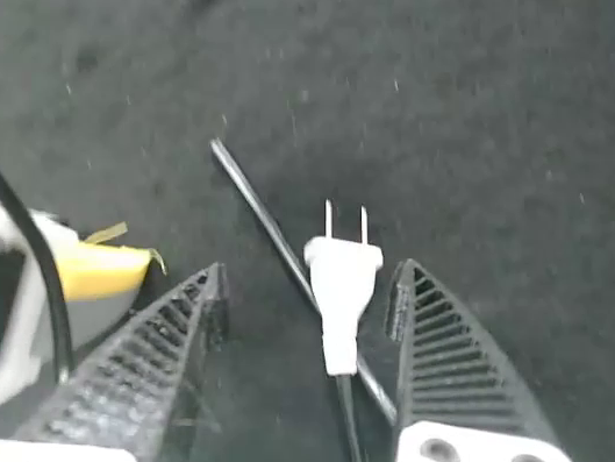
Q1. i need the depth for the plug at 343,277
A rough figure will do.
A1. 7in.

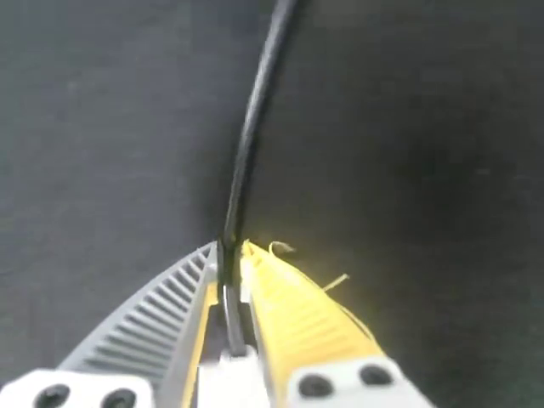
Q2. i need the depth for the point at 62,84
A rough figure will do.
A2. 4in.

